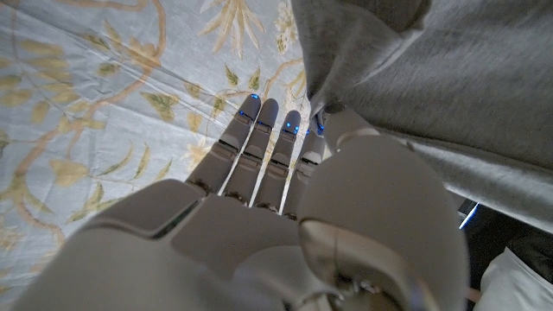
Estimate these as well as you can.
| distance camera to the surface at <144, 117> | 12.4 inches |
| the surface at <273, 67> → the surface at <257, 45> length | 2.2 inches |
| camera range to the surface at <273, 67> | 16.3 inches |
| lens-to-surface at <257, 45> distance | 14.6 inches |
| measured distance the surface at <66, 201> to the surface at <192, 76> | 10.7 inches |
| the surface at <217, 73> camera range | 13.8 inches |
